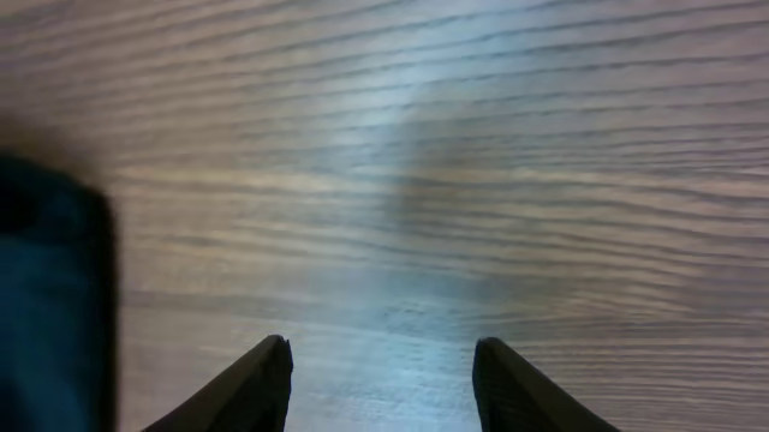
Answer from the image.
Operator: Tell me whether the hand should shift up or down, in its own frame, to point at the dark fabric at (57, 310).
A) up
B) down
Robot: B)
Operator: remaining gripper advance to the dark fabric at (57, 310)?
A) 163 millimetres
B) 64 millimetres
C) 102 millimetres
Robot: C)
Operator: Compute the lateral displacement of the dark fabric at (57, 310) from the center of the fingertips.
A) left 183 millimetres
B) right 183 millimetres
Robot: A)
